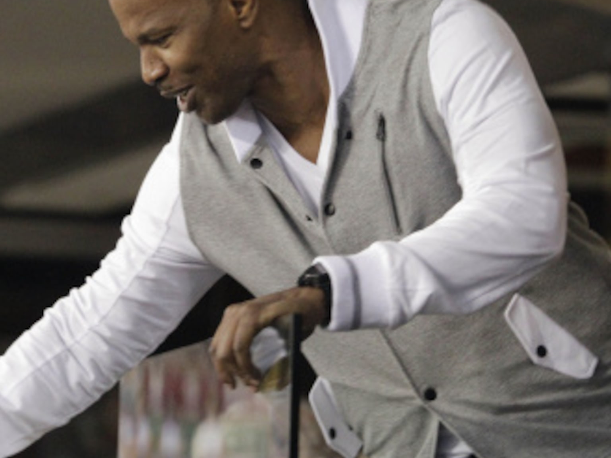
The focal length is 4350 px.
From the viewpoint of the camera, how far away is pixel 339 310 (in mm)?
4662

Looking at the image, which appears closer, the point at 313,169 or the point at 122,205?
the point at 313,169

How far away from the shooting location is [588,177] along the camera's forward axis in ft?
48.9

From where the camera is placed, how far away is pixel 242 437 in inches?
201

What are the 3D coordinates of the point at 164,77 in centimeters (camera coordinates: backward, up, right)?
(-541, 19, -18)

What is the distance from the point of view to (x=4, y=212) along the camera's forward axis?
72.9 feet

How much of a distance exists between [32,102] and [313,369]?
496 inches

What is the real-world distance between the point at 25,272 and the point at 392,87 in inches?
655

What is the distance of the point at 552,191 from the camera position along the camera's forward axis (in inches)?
193

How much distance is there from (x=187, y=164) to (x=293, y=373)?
109cm

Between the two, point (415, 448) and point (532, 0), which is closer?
point (415, 448)

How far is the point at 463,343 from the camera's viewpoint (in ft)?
18.0

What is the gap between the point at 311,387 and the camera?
18.5ft

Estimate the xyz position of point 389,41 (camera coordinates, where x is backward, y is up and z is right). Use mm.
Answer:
(-5434, 234, 105)

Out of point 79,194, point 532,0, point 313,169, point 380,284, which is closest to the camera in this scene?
point 380,284

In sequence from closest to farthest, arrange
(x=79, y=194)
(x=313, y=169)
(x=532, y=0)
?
1. (x=313, y=169)
2. (x=532, y=0)
3. (x=79, y=194)

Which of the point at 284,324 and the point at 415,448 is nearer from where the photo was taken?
the point at 284,324

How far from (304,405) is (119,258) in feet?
3.61

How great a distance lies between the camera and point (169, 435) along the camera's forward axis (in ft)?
18.3

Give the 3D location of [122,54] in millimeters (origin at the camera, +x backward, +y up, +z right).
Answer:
(-16317, 657, -687)

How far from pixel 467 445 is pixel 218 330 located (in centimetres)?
99

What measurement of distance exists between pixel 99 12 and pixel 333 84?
9.42 meters

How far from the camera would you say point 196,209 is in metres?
5.87
